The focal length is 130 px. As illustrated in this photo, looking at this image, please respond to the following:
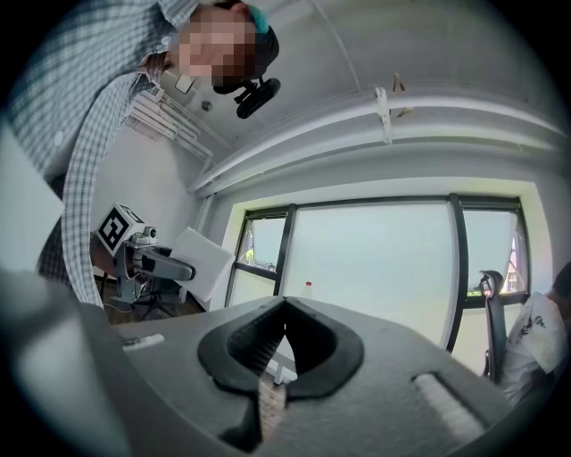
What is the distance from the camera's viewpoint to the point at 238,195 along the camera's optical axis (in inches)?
79.88

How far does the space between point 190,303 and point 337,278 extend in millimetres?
2381

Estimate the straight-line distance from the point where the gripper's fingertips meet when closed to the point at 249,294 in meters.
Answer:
1.909

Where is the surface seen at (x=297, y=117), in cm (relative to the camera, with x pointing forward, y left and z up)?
(163.1, -15.5, 158.9)

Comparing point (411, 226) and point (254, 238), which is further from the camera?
point (254, 238)

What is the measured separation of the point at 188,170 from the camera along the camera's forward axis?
2282mm

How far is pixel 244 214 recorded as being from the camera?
2.199 meters

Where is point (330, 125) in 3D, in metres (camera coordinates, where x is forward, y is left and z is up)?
(0.889, -0.345, 0.804)

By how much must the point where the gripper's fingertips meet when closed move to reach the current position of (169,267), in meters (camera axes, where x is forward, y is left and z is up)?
(0.063, 0.178, -0.010)

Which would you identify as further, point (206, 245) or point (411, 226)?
point (411, 226)

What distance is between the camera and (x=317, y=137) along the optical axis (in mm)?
967

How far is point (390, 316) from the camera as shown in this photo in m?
0.864

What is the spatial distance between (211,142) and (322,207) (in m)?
2.727

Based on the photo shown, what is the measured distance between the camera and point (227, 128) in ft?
7.162

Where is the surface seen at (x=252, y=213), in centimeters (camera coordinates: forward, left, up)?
(214.3, 54.9, 22.0)

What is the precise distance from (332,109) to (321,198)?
0.872 metres

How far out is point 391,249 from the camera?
1046 millimetres

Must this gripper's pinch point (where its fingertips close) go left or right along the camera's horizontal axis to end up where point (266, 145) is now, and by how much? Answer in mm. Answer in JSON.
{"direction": "left", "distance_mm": 174}

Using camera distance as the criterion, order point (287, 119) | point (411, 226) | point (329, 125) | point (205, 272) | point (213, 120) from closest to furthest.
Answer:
1. point (205, 272)
2. point (329, 125)
3. point (411, 226)
4. point (287, 119)
5. point (213, 120)

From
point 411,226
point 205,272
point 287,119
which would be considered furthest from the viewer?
point 287,119

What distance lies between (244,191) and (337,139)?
149.5cm

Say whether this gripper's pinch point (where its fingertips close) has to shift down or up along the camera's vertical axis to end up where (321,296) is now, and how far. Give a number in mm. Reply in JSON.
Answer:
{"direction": "down", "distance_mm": 650}

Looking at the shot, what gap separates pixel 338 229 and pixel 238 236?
4.966ft

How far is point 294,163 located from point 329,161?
362 mm

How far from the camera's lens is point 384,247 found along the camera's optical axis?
3.552 ft

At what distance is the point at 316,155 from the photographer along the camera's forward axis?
3.863 feet

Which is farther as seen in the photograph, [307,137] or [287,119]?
[287,119]
